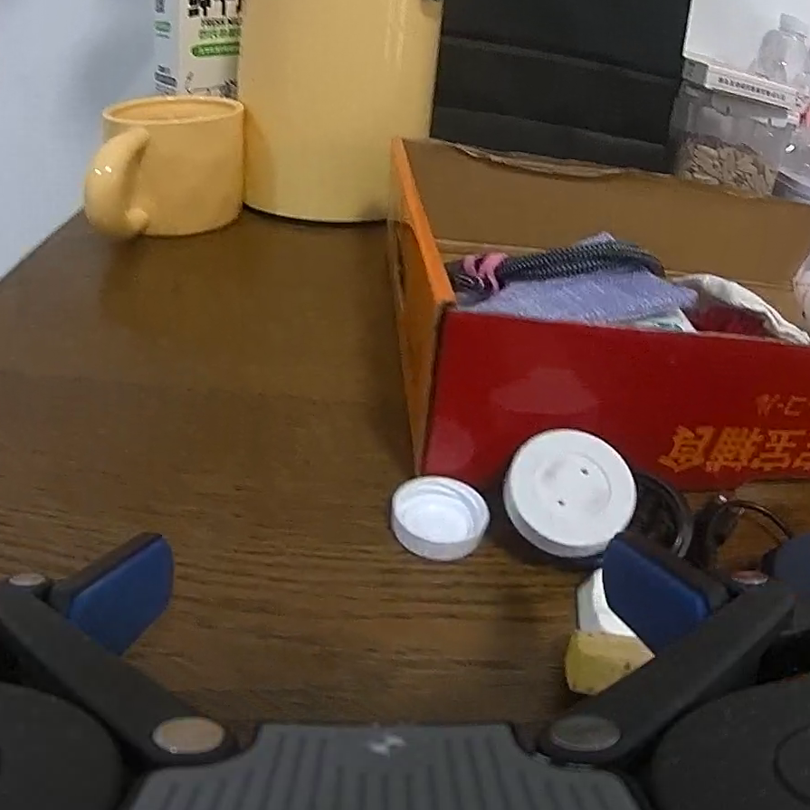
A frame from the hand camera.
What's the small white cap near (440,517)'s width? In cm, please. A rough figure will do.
Roughly 3 centimetres.
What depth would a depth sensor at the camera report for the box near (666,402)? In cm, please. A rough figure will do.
Roughly 21 centimetres.
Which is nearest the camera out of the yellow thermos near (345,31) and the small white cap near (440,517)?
The small white cap.
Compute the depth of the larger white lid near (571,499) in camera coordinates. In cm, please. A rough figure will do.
Roughly 20 centimetres.
